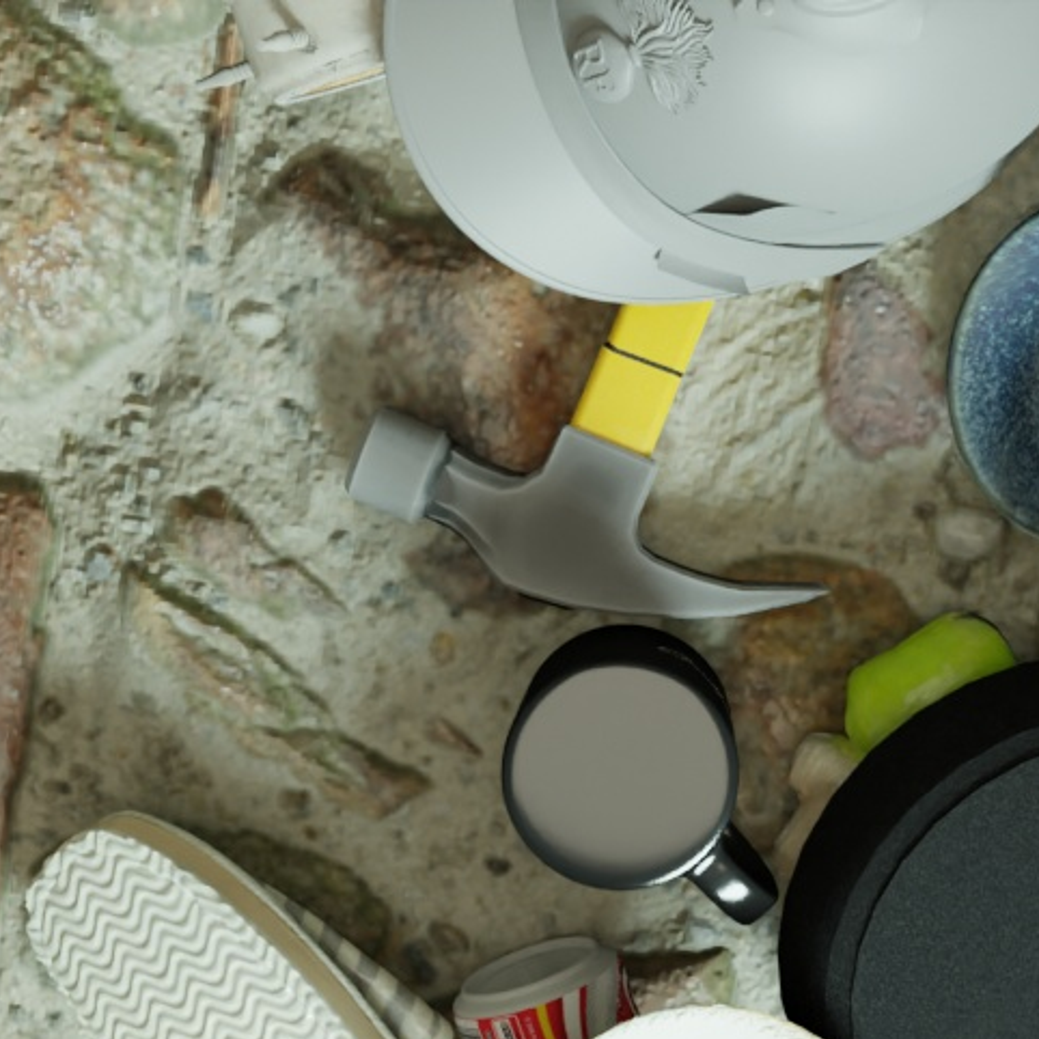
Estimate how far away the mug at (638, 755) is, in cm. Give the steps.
Edges: (634, 624), (634, 890)
Real size ≈ 9.2 cm
Size in pixels = 890 - 624 = 266 px
Focal length ≈ 1980 px
Depth = focal length * real size / size in pixels = 1980 * 9.2 / 266 = 68.5 cm
